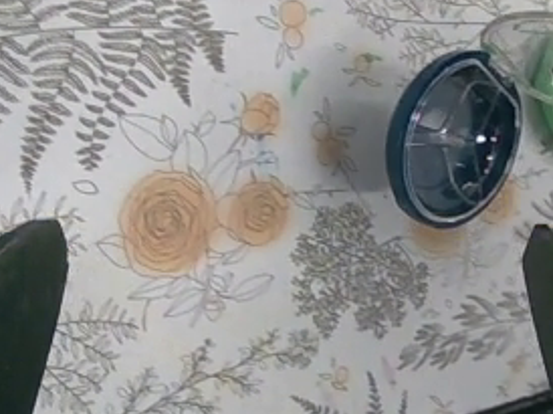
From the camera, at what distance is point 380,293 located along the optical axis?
0.37 m

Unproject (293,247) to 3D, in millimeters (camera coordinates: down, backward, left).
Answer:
(17, -337, -8)

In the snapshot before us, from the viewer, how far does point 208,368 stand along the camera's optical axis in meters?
0.32

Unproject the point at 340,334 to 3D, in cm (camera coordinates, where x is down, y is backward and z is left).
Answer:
(5.6, -35.8, -2.9)

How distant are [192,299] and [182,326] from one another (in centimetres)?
1.1

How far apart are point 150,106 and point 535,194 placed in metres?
0.23

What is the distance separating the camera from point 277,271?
1.094ft

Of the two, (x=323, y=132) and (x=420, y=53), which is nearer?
(x=323, y=132)

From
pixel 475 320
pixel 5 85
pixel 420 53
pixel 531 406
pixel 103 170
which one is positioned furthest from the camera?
pixel 531 406

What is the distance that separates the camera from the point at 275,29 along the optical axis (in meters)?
0.32

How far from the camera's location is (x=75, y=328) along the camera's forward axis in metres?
0.29

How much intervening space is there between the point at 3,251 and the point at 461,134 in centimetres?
22.3

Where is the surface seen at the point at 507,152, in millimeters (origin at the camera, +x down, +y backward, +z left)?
(-23, -326, -96)

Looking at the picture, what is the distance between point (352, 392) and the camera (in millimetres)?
367

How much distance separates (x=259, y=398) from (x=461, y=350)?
124mm

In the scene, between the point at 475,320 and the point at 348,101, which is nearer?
the point at 348,101

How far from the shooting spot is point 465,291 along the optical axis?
0.40 metres

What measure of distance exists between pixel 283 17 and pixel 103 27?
0.253 feet

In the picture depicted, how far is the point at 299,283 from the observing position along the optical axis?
341 mm

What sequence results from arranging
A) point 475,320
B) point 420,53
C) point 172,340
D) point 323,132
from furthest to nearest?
point 475,320 → point 420,53 → point 323,132 → point 172,340

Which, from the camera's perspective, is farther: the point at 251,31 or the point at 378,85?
the point at 378,85

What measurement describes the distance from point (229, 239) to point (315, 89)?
7.3 cm

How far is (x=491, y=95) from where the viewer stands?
31.6cm
